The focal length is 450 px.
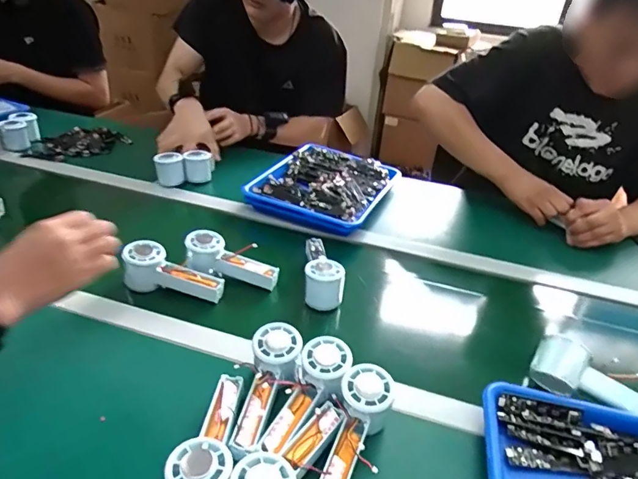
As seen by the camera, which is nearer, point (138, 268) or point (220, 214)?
point (138, 268)

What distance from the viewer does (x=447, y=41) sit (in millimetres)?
2507

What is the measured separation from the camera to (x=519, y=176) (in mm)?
933

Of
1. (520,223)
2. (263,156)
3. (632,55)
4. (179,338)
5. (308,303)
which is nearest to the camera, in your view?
(179,338)

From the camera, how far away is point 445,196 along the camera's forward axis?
3.748 feet

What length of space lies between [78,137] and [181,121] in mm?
301

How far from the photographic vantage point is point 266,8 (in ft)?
3.643

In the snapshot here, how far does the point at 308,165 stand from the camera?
3.387ft

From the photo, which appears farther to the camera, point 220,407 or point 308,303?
point 308,303

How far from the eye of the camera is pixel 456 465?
476mm

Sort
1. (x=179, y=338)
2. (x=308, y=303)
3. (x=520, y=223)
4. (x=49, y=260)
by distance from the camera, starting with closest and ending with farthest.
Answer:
(x=49, y=260)
(x=179, y=338)
(x=308, y=303)
(x=520, y=223)

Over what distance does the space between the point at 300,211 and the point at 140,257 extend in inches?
12.34

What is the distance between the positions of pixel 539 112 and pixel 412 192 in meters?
0.322

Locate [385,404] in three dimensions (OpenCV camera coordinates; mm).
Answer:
(70, 174, 472)

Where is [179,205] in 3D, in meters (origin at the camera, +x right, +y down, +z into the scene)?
(-0.301, -0.073, 0.963)

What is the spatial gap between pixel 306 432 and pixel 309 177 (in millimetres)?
646

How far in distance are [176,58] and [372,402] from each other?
111.8 cm

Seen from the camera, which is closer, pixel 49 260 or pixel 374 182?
pixel 49 260

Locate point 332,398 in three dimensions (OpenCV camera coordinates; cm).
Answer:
(1.5, 17.8, 50.1)

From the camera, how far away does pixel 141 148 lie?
46.27 inches

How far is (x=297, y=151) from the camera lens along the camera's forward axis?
107.0 cm

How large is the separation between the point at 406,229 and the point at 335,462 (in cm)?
69.6

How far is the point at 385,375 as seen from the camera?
19.60 inches
